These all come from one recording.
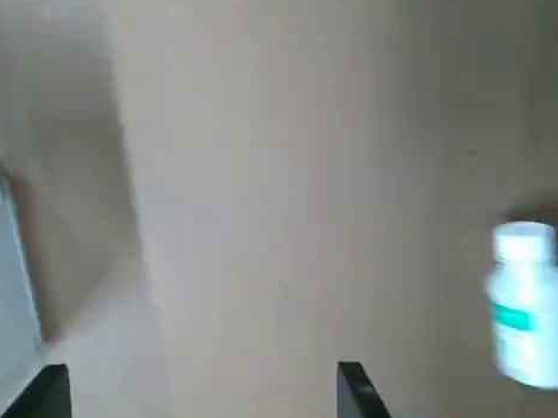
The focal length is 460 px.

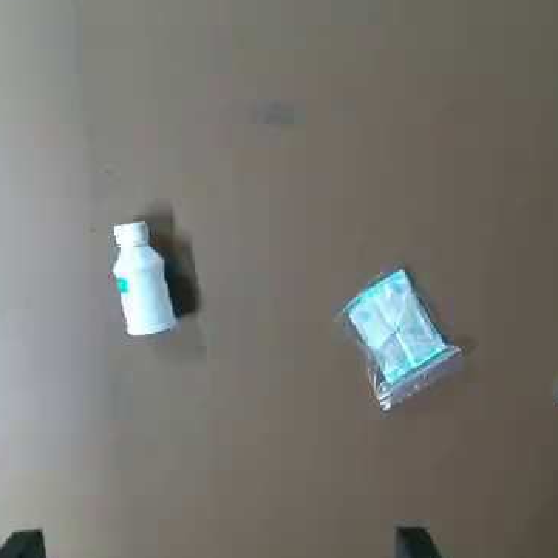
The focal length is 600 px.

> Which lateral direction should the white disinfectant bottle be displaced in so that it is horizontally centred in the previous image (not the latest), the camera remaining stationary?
Left.
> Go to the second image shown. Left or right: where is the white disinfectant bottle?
Left.
